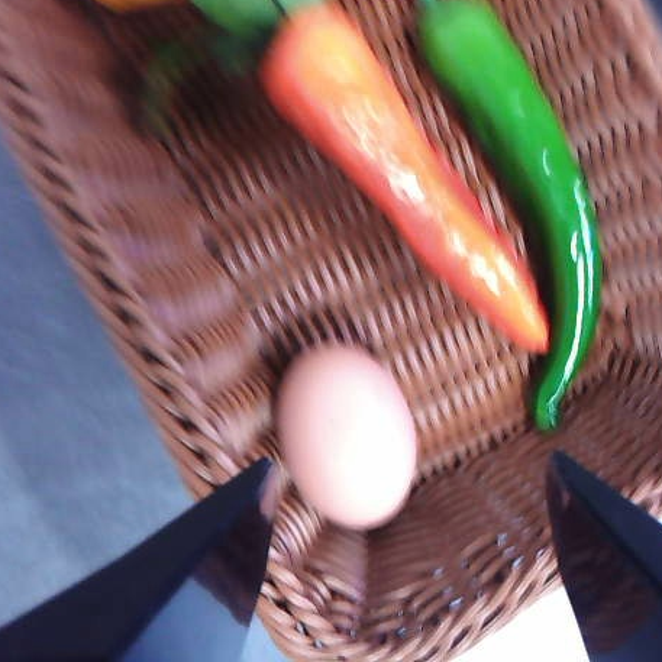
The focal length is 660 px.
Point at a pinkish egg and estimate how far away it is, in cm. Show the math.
Position in the image: (346, 433)
Edges: (335, 345), (360, 529)
Size in the image = sqrt((360 - 335)^2 + (529 - 345)^2) = 186 px
Real size: about 6.2 cm
Distance from the camera = focal length * real size / size in the image = 660 * 6.2 / 186 = 22.0 cm
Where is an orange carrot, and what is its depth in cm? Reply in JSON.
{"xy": [403, 170], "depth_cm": 22.9}
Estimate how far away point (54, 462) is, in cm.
23.3
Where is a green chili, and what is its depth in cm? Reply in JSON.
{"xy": [533, 170], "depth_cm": 23.8}
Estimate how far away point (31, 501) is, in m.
0.23
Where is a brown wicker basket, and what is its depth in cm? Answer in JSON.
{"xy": [129, 257], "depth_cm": 18.9}
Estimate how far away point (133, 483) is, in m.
0.24
